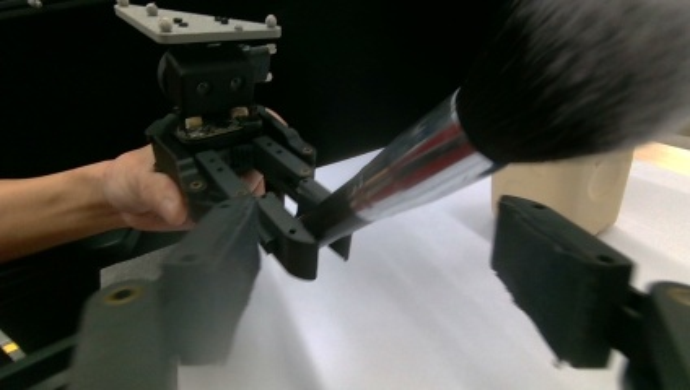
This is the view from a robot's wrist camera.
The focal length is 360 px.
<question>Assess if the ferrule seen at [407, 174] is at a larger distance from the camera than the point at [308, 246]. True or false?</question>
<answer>false</answer>
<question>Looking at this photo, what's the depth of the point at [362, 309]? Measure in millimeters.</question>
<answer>278 millimeters</answer>
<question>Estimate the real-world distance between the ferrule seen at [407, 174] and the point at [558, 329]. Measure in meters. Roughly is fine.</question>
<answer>0.05 meters</answer>
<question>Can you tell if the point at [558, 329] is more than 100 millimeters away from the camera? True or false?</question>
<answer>false</answer>
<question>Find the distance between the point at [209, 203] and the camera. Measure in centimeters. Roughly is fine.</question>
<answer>17 centimeters</answer>
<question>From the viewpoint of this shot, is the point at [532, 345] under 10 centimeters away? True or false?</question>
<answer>false</answer>
